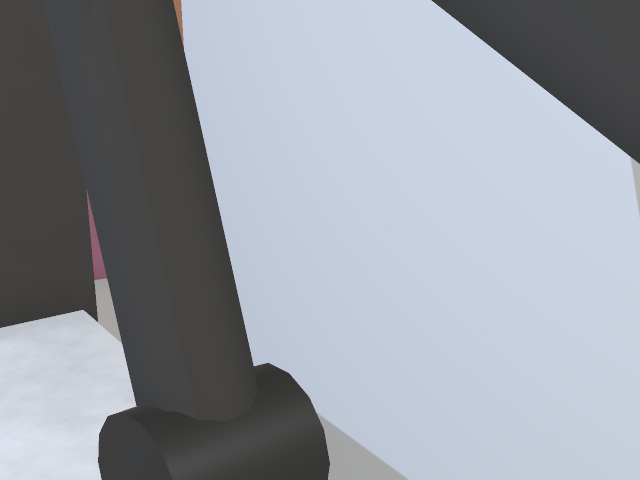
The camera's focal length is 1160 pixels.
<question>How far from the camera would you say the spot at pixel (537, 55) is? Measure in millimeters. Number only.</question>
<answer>250</answer>
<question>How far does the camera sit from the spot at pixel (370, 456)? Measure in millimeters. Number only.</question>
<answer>822</answer>
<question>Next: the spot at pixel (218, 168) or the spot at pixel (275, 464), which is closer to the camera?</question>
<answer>spot at pixel (275, 464)</answer>
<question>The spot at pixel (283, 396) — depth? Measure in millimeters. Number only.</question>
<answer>476</answer>
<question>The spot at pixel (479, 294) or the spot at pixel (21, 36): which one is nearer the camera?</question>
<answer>spot at pixel (479, 294)</answer>
